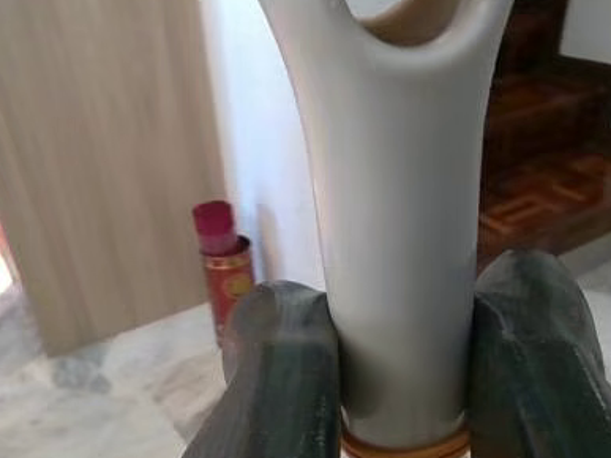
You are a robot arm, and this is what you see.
What's the z-distance of the spot at pixel (87, 117) from the camera?
Answer:
1208 millimetres
The broom handle at (390, 217) from the spot at pixel (374, 79), distance?
Answer:
16 millimetres
Camera-to-broom handle at (390, 217) range?
Answer:
75 millimetres
